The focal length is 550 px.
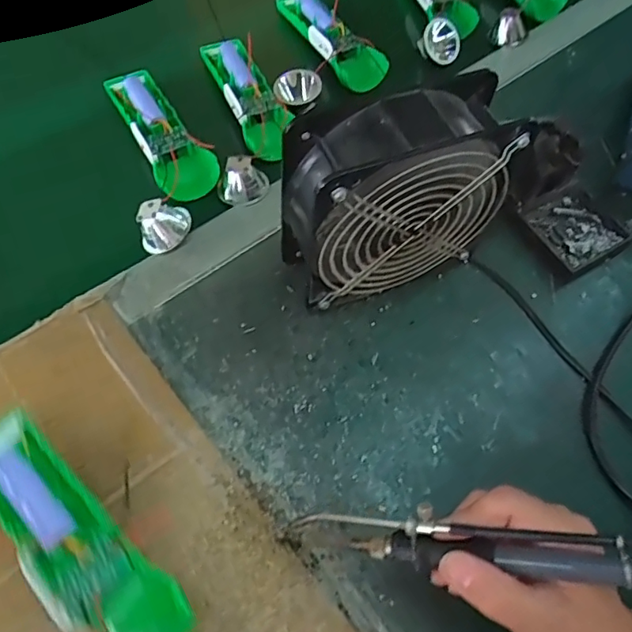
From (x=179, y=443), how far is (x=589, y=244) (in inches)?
13.21

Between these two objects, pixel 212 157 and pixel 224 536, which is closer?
pixel 224 536

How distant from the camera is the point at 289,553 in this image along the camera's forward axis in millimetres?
329

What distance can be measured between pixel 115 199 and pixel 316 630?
0.458m

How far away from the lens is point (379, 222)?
0.327m

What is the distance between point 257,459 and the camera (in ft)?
1.174

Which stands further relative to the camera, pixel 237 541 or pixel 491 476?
pixel 491 476

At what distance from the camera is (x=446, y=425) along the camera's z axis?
375 mm

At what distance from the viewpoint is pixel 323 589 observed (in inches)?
12.72

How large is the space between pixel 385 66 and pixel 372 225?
218 millimetres

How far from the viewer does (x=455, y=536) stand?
10.92 inches

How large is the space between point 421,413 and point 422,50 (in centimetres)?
33.4

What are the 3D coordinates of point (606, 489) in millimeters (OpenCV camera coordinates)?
(189, 112, 359)

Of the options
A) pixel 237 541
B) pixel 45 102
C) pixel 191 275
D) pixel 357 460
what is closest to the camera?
pixel 237 541

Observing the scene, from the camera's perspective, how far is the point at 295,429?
36.9cm

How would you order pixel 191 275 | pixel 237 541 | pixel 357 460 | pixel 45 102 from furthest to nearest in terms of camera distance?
pixel 45 102
pixel 191 275
pixel 357 460
pixel 237 541

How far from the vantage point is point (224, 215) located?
0.435 meters

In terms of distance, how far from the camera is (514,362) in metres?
0.396

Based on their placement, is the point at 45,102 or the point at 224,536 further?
the point at 45,102

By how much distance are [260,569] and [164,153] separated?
0.309 meters

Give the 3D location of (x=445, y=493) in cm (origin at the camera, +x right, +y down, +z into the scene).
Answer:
(8.4, 11.5, 35.9)

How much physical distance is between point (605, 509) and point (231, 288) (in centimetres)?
29.2

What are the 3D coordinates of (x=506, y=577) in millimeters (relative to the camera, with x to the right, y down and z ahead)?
(92, 126, 268)
